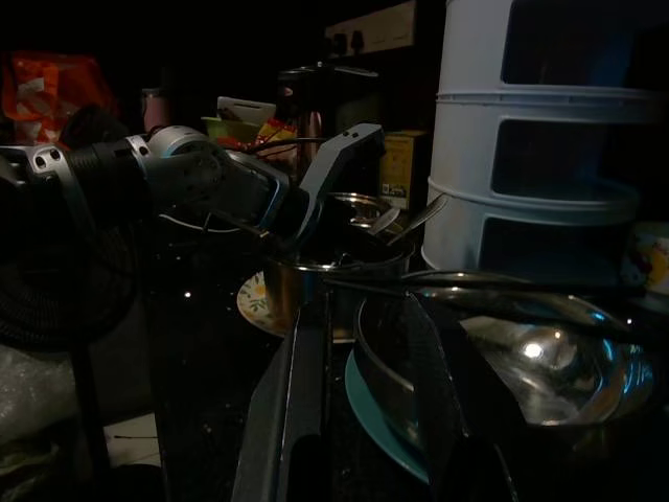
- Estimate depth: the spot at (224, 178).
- 32.6 centimeters
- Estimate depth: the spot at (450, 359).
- 7.9 centimeters
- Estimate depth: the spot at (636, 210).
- 43.9 centimeters
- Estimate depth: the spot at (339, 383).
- 32.8 centimeters
